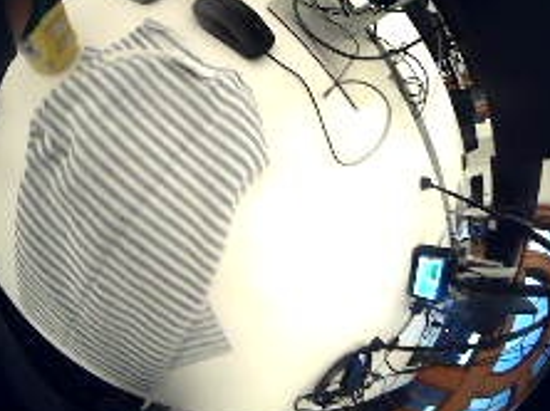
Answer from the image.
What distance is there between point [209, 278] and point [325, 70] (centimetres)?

31.4 centimetres.

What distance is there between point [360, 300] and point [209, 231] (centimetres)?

30.1 centimetres.

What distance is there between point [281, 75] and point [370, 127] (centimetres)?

18.1 centimetres.

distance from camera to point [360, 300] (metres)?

0.311 metres.

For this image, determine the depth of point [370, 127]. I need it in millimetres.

285 millimetres.

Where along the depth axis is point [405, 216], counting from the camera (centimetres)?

36.7 centimetres.

